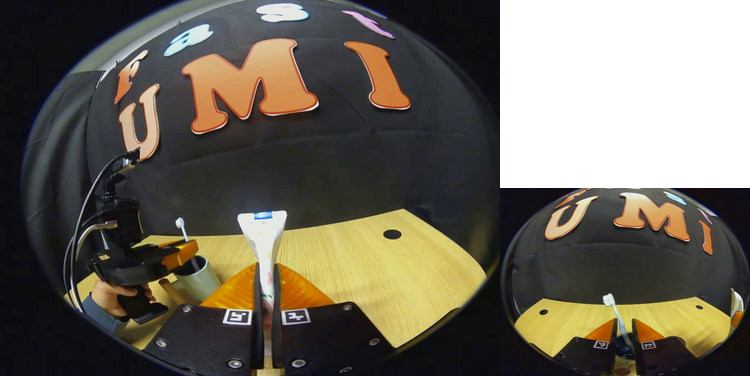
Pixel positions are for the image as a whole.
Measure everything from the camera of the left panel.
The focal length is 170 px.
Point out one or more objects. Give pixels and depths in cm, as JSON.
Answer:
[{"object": "wooden tabletop", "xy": [372, 282], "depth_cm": 18.4}, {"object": "upright toothpaste", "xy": [263, 240], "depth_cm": 13.4}]

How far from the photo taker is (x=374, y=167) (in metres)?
0.354

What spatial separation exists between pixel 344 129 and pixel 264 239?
0.373 m

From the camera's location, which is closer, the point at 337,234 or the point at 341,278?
the point at 341,278

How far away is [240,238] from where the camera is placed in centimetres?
49.7

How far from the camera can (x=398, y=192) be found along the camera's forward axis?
35.3 cm

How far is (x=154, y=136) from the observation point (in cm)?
49.7

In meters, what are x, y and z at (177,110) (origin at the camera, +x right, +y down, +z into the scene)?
(-0.236, -0.278, 0.441)

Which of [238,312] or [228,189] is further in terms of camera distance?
[228,189]

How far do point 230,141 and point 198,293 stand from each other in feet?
1.337

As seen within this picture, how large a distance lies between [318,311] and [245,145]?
0.426 metres

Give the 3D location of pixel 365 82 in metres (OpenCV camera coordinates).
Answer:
(0.290, -0.322, 0.267)

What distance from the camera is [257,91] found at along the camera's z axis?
1.190ft

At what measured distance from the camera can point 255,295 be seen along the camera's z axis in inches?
3.27

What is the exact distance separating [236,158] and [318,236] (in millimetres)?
329

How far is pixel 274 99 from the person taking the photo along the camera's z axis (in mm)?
361

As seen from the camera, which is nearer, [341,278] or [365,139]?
[341,278]

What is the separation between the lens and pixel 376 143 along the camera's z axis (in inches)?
12.93
